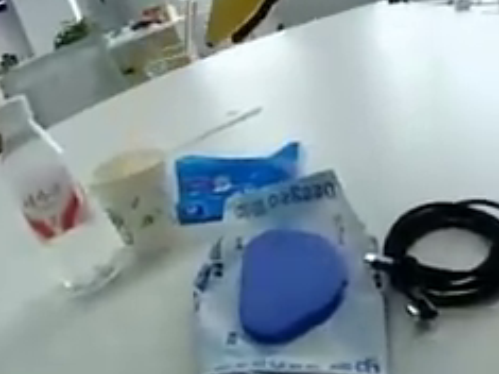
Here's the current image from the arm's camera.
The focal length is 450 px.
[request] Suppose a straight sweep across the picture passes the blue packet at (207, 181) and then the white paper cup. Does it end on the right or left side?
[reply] left
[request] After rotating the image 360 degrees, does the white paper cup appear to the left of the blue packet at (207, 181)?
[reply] yes
